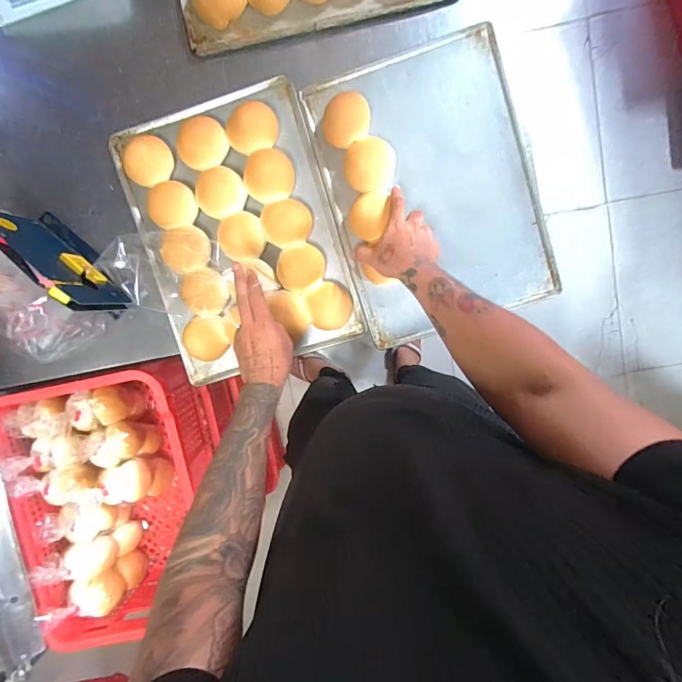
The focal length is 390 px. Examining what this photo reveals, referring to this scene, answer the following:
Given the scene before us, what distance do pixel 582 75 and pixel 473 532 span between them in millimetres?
1667

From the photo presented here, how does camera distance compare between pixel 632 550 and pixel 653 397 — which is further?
pixel 653 397

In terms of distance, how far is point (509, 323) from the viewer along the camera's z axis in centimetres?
41.3

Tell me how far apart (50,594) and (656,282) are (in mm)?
1892

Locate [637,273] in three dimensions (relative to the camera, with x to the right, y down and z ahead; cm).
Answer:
(101.5, -23.0, 134.9)

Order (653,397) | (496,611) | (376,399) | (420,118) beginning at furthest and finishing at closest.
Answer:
(653,397) → (420,118) → (376,399) → (496,611)

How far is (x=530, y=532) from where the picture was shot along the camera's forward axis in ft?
0.752

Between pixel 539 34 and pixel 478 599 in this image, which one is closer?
pixel 478 599

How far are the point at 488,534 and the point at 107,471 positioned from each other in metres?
0.811

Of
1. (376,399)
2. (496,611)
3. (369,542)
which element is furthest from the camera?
(376,399)

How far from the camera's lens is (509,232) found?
0.667 metres

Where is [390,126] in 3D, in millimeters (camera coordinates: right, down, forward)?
(83, -357, 656)

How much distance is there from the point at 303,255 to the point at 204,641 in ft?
1.660

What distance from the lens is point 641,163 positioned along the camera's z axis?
140.2 cm

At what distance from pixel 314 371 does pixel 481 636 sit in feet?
3.949

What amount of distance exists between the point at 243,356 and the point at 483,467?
0.362 meters

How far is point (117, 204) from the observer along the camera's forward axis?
69.2 centimetres

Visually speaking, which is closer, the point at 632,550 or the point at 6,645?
the point at 632,550

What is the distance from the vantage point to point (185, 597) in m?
0.351

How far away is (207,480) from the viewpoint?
454mm

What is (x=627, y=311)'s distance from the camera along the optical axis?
54.36 inches

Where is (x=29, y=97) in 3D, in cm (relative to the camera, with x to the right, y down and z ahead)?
(-52.6, -41.1, 66.6)

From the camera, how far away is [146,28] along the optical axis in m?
0.642
